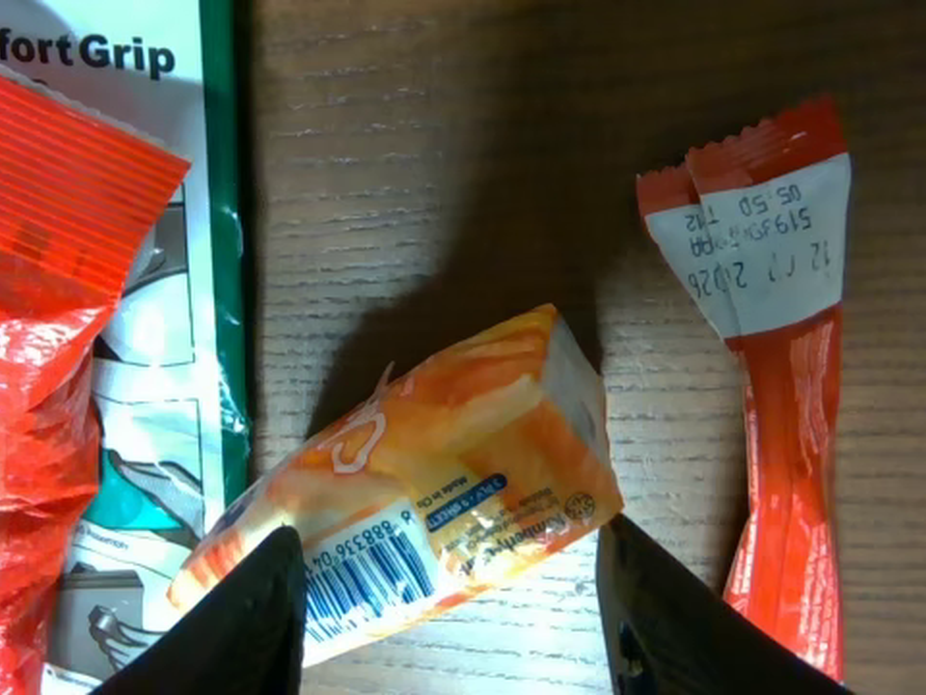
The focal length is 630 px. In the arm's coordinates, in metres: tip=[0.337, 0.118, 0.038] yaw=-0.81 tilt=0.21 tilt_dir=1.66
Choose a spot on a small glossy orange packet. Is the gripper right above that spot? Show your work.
Small glossy orange packet: at (452, 483)
Spot straight below the gripper: (434, 574)
Gap right in the image ≈ 0.002 m
Gap up in the image ≈ 0.016 m
Image right, in the arm's axes = (cos(yaw), sin(yaw)) = (cos(-0.81), sin(-0.81)) = (0.689, -0.724)
Image up, in the arm's axes = (-sin(yaw), cos(yaw)) = (0.724, 0.689)
Move = gap right × image right + gap up × image up = 0.002 × (0.689, -0.724) + 0.016 × (0.724, 0.689) = (0.013, 0.010) m
Goal = tip + move = (0.337, 0.118) + (0.013, 0.010) = (0.350, 0.128) m
Distance to move = √(0.013² + 0.010²) = 0.016 m
Lined up (within 0.02 m)? 0.016 < 0.02, so yes
